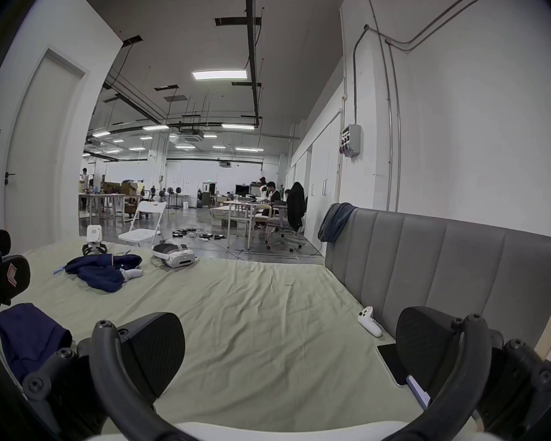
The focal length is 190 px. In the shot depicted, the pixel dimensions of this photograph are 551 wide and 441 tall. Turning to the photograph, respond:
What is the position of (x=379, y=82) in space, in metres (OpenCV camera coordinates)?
(1.153, -1.596, 1.551)

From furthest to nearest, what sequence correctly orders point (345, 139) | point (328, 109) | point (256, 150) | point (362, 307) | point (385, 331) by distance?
1. point (256, 150)
2. point (328, 109)
3. point (345, 139)
4. point (362, 307)
5. point (385, 331)

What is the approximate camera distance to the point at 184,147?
567.1 cm

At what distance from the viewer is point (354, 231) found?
0.78m

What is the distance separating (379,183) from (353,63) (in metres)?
1.99

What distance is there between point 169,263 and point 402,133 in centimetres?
235.8

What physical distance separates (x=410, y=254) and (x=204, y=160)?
6.33 m

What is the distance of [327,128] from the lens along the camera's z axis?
10.690ft

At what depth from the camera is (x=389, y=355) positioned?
0.35 metres

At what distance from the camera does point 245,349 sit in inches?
15.97

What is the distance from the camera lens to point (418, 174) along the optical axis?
1.57 meters

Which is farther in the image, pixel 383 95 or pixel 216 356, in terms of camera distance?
pixel 383 95

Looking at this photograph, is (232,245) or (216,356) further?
(232,245)

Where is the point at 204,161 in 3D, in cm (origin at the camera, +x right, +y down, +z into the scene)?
(-234.9, -190.9, 577.2)

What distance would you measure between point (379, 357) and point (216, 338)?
43.9 cm

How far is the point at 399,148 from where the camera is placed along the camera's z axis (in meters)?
1.63

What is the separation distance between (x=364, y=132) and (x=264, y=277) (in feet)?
6.38

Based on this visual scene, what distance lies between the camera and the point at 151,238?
1.60 metres

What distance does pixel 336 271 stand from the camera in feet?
3.08

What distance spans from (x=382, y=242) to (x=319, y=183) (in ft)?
10.51

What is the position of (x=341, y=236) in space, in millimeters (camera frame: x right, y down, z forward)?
(329, 80, 905)

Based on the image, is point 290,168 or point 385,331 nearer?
point 385,331

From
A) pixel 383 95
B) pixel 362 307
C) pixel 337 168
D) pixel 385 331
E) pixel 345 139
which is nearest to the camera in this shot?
pixel 385 331
